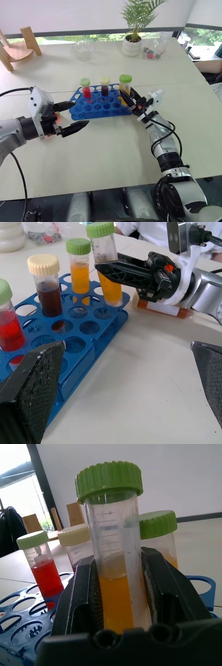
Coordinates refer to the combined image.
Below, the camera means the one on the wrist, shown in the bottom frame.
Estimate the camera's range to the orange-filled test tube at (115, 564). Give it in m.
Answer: roughly 0.085 m
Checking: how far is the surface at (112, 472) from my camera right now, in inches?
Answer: roughly 2.9 in
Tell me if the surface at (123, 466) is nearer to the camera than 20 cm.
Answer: yes
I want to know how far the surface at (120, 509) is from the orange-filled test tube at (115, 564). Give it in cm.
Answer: roughly 2.5 cm
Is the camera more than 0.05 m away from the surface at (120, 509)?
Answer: yes
